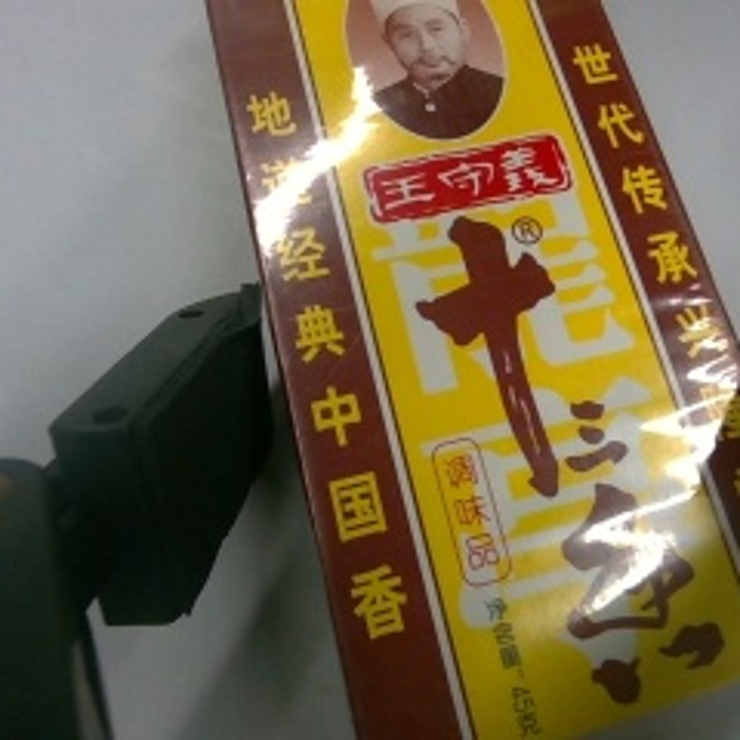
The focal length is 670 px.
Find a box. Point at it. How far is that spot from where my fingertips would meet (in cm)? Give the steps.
Where the fingertips would meet: at (494, 341), depth ≈ 10.8 cm
Box: at (578, 578), depth ≈ 7.6 cm
Forward = object depth - fingertip depth = 7.6 - 10.8 = -3.2 cm
Right of the fingertips ≈ 0.8 cm
Down from the fingertips ≈ 2.8 cm
Total distance = √(forward² + right² + down²) = √((-3.2)² + 0.8² + 2.8²) = 4.3 cm
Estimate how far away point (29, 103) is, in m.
0.113
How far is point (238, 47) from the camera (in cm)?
9.4
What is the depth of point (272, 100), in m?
0.092
